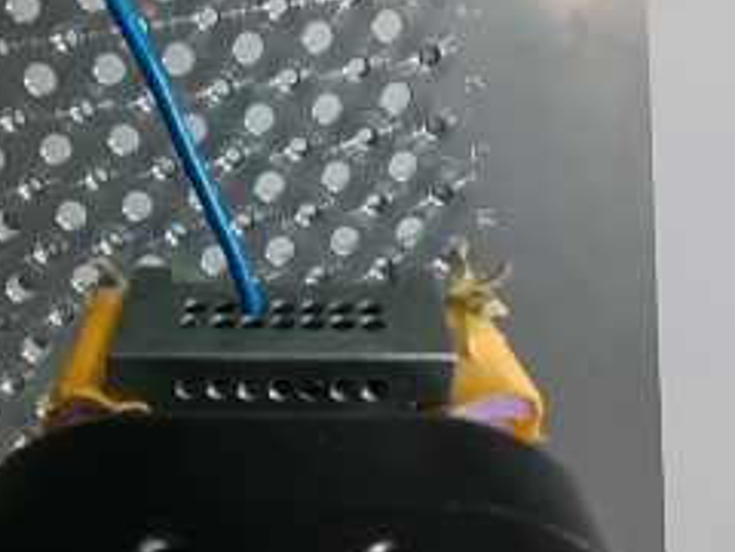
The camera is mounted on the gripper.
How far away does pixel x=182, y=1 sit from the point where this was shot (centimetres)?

Approx. 25.2 cm.

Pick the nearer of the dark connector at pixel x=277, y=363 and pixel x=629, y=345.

The dark connector at pixel x=277, y=363.

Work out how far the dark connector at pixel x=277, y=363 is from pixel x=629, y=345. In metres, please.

Approx. 0.203 m.

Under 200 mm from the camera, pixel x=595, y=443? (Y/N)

N.

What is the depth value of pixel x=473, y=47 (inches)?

Approx. 10.4 in.

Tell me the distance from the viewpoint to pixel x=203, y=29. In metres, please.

Approx. 0.255 m.

